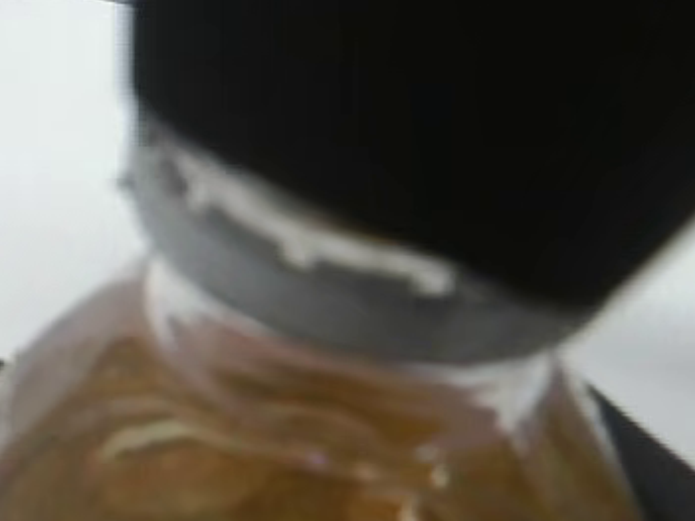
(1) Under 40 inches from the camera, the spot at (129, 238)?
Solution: Yes
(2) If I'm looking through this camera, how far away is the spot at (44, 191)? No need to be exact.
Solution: 46 centimeters
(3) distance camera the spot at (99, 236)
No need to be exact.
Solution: 43 centimeters
